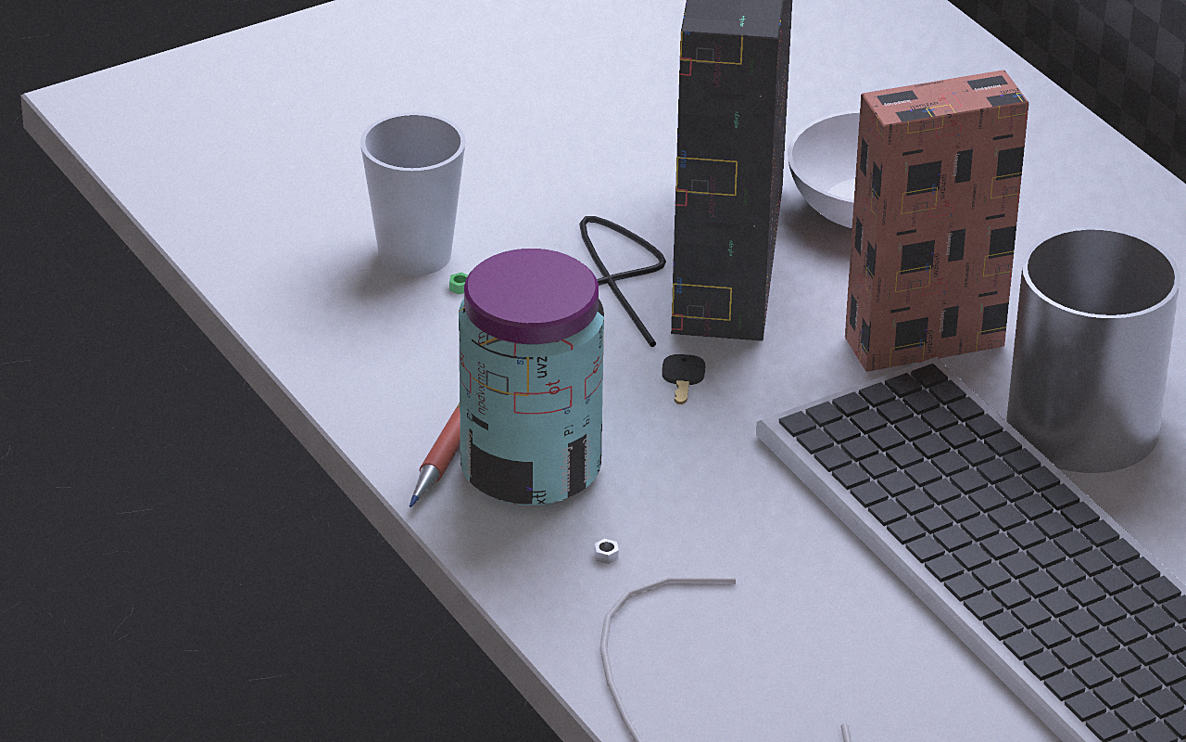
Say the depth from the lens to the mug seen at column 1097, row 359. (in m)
2.13
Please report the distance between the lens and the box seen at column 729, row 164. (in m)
2.20
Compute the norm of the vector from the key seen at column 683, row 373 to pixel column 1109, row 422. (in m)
0.26
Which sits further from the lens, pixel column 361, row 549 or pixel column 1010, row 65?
pixel column 361, row 549
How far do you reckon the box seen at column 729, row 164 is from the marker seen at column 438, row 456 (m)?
0.25
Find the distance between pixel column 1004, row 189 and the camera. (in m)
2.20
